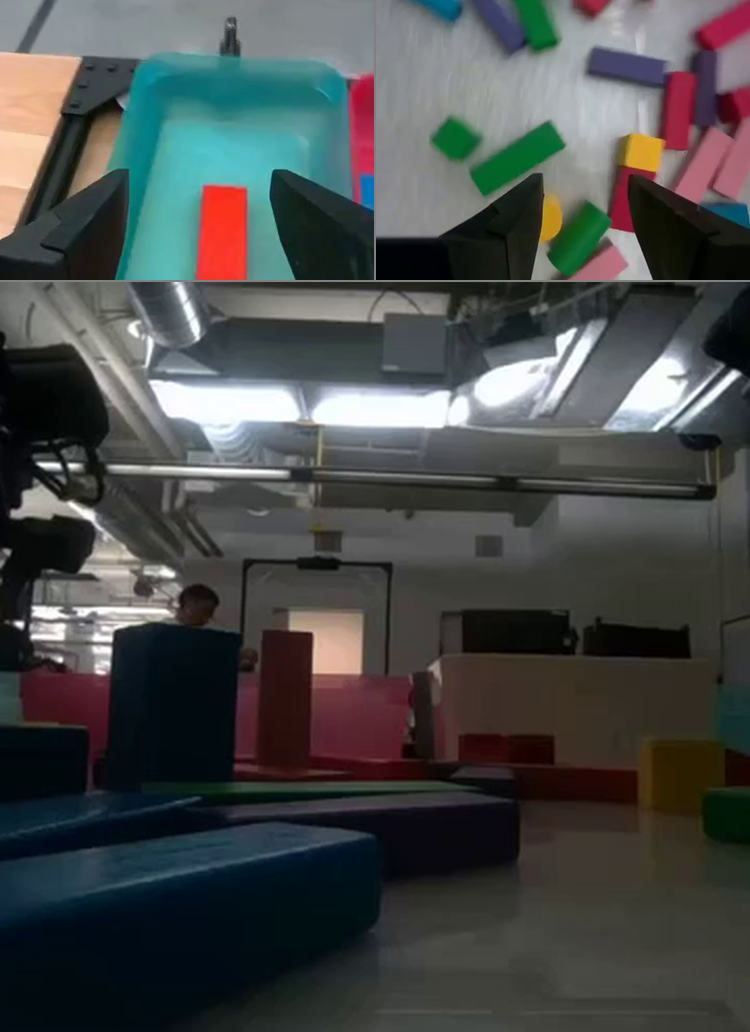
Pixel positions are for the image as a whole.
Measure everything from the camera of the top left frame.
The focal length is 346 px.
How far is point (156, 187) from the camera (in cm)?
25.2
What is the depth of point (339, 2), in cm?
137.7
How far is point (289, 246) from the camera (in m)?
0.09
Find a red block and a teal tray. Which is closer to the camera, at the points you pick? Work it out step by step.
Red block: pixel (223, 245), depth ≈ 20.8 cm
Teal tray: pixel (166, 134), depth ≈ 27.3 cm
Depths: 20.8 < 27.3
Answer: red block
